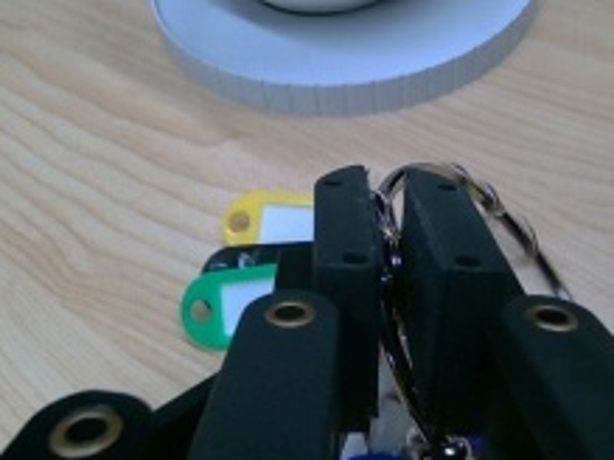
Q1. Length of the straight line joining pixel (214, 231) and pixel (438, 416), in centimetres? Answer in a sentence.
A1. The distance separating pixel (214, 231) and pixel (438, 416) is roughly 12.9 cm.

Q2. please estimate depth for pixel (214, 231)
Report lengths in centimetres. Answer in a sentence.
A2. The camera depth at pixel (214, 231) is 20.0 cm.

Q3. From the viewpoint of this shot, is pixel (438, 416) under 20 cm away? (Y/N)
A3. Y

